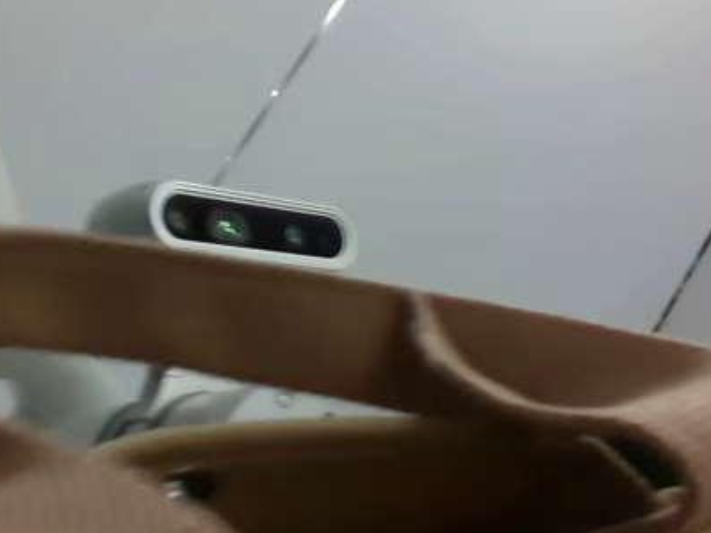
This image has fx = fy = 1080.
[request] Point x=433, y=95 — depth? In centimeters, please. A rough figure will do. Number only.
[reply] 90
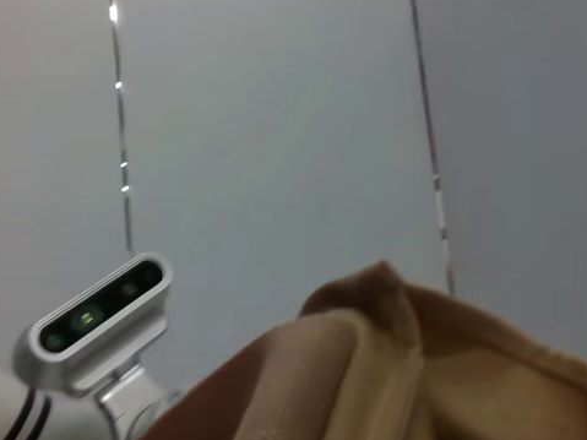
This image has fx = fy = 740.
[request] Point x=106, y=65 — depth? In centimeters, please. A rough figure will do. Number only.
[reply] 86
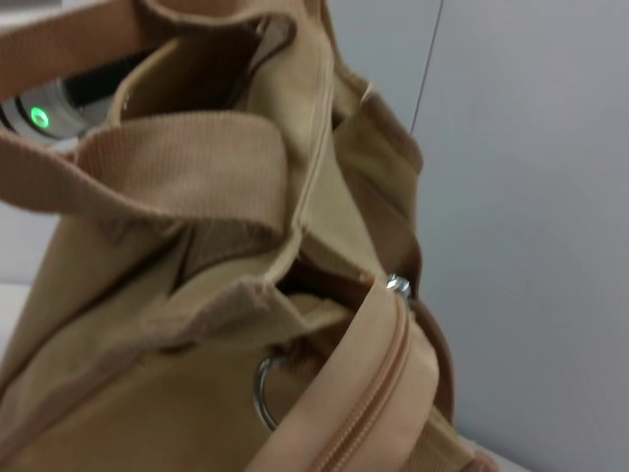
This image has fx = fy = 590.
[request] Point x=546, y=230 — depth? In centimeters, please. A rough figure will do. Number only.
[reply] 68
